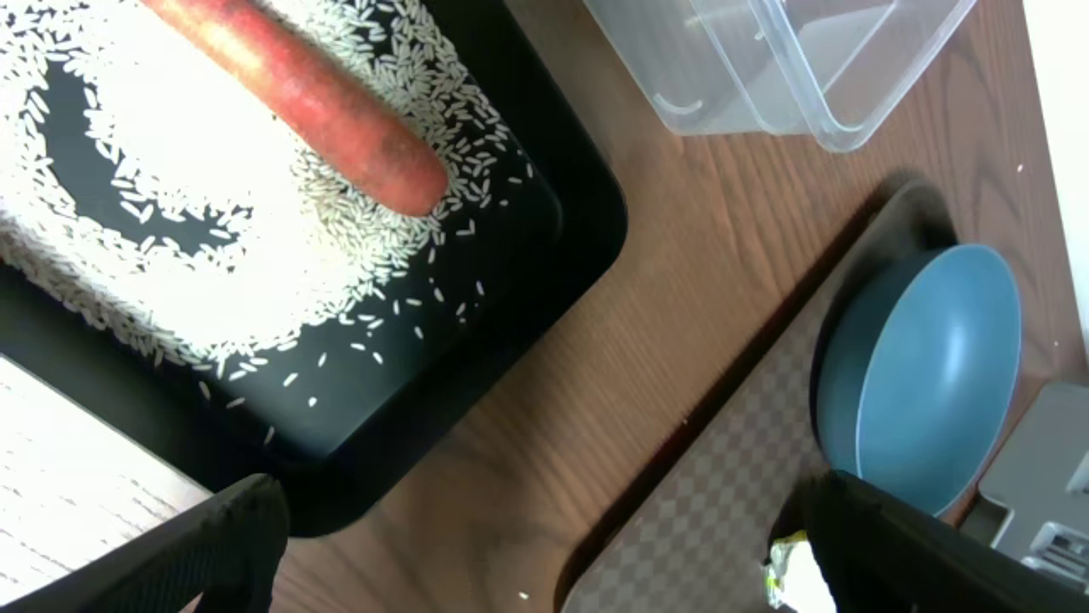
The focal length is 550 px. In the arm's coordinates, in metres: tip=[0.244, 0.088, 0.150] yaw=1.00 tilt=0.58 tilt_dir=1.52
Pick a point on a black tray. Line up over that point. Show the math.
Black tray: at (342, 450)
Spot straight below the gripper: (360, 327)
Offset right in the image ≈ -0.011 m
Offset up in the image ≈ -0.052 m
Image right, in the arm's axes = (cos(yaw), sin(yaw)) = (cos(1.00), sin(1.00)) = (0.540, 0.841)
Image up, in the arm's axes = (-sin(yaw), cos(yaw)) = (-0.841, 0.540)
Move = offset right · image right + offset up · image up = -0.011 · (0.540, 0.841) + (-0.052) · (-0.841, 0.540) = (0.038, -0.037) m
New position = tip + move = (0.244, 0.088) + (0.038, -0.037) = (0.282, 0.051) m
Length of the move = √(0.038² + (-0.037)²) = 0.053 m
Lined up before the move (within 0.02 m)? 0.053 ≥ 0.02, so no
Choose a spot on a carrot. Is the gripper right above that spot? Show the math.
Carrot: at (342, 120)
Spot straight below the gripper: (360, 327)
Offset right in the image ≈ -0.008 m
Offset up in the image ≈ 0.079 m
Image right, in the arm's axes = (cos(yaw), sin(yaw)) = (cos(1.00), sin(1.00)) = (0.540, 0.841)
Image up, in the arm's axes = (-sin(yaw), cos(yaw)) = (-0.841, 0.540)
Move = offset right · image right + offset up · image up = -0.008 · (0.540, 0.841) + 0.079 · (-0.841, 0.540) = (-0.071, 0.036) m
New position = tip + move = (0.244, 0.088) + (-0.071, 0.036) = (0.173, 0.124) m
Length of the move = √((-0.071)² + 0.036²) = 0.080 m
Lined up (within 0.02 m)? 0.080 ≥ 0.02, so no
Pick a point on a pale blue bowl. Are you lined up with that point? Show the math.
Pale blue bowl: at (924, 346)
Spot straight below the gripper: (360, 327)
Offset right in the image ≈ 0.415 m
Offset up in the image ≈ -0.052 m
Image right, in the arm's axes = (cos(yaw), sin(yaw)) = (cos(1.00), sin(1.00)) = (0.540, 0.841)
Image up, in the arm's axes = (-sin(yaw), cos(yaw)) = (-0.841, 0.540)
Move = offset right · image right + offset up · image up = 0.415 · (0.540, 0.841) + (-0.052) · (-0.841, 0.540) = (0.268, 0.321) m
New position = tip + move = (0.244, 0.088) + (0.268, 0.321) = (0.512, 0.409) m
Length of the move = √(0.268² + 0.321²) = 0.418 m
Lined up (within 0.02 m)? 0.418 ≥ 0.02, so no
